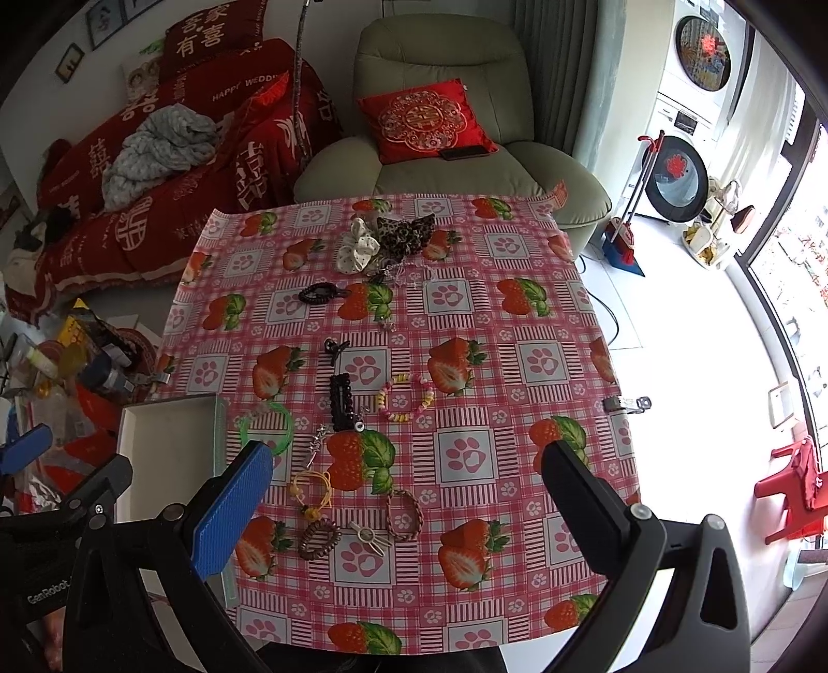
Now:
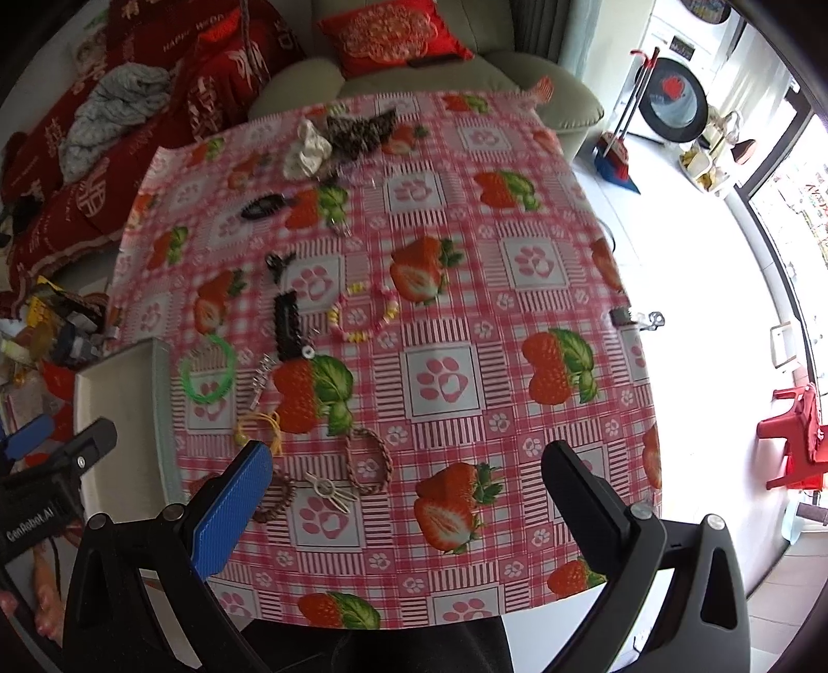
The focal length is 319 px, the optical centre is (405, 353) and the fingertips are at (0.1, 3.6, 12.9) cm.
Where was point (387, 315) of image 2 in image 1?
[424, 402]
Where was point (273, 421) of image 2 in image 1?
[325, 479]
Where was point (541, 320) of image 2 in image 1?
[545, 409]
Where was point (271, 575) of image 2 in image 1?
[307, 606]
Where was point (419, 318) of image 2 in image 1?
[450, 405]
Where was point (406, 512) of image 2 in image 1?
[431, 556]
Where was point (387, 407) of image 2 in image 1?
[422, 474]
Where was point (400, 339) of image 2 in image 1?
[434, 421]
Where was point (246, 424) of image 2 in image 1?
[300, 479]
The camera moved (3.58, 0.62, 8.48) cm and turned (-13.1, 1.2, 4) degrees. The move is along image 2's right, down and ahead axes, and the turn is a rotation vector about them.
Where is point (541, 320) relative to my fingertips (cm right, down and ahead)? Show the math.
Same point in image 1: (545, 409)
Lens distortion: small
With the camera's turn undone = (545, 409) rotated by (13.1, -1.2, -4) degrees = (537, 326)
Disparity in y = 326 - 320 = 6 px, too small to triangulate
Depth by eye ≈ 31.6 cm
Right of the camera ≈ 14.4 cm
Down from the camera ≈ -3.5 cm
Offset = (right, down, depth) - fingertips = (14.4, -3.5, 31.6) - (0.1, 3.6, 12.9) = (14.3, -7.1, 18.7) cm
Would closing now pinch that exact spot? no
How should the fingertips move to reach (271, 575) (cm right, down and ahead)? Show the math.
Same point in image 1: (307, 606)
Lens distortion: too large to triangulate
Depth by eye ≈ 25.0 cm
Right of the camera ≈ -13.9 cm
Down from the camera ≈ 23.1 cm
Offset = (right, down, depth) - fingertips = (-13.9, 23.1, 25.0) - (0.1, 3.6, 12.9) = (-14.0, 19.5, 12.1) cm
Would closing now pinch that exact spot? no
